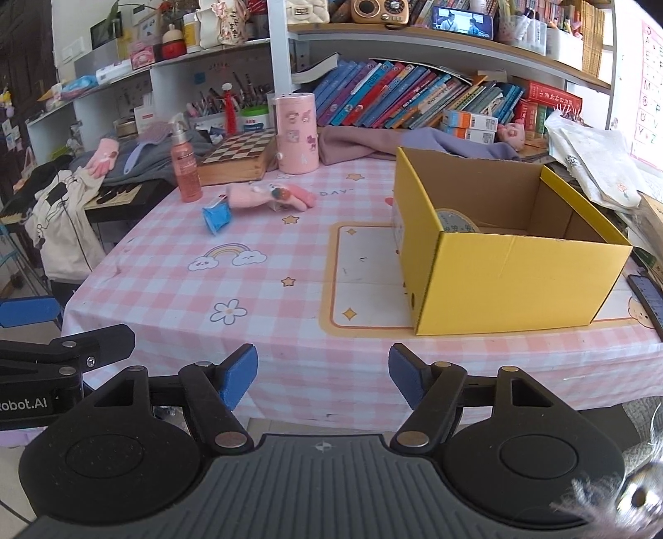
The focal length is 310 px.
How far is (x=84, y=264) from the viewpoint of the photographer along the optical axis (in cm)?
62.8

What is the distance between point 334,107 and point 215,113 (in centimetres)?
38.9

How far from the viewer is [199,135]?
691 mm

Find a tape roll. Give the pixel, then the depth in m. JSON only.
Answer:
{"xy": [456, 222], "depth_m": 0.329}

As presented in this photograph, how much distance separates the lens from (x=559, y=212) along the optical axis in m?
0.327

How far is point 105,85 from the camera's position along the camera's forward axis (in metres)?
0.696

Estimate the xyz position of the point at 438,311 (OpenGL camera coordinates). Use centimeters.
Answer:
(10.4, -3.1, -26.0)

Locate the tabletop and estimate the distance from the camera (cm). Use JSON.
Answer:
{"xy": [290, 299], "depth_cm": 33.2}

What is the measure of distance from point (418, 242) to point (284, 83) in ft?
1.944

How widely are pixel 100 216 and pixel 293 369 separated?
0.599 meters

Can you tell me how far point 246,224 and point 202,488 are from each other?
444 mm

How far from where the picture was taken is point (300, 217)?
46.5 cm

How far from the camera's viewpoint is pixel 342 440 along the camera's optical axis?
0.055 m

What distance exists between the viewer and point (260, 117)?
0.772 meters

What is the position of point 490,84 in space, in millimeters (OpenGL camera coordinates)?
(460, 521, -628)

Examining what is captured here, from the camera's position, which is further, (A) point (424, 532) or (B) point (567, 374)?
(B) point (567, 374)

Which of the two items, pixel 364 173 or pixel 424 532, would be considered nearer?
pixel 424 532

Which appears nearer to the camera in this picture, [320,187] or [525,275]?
[525,275]

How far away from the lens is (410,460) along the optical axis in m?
0.049
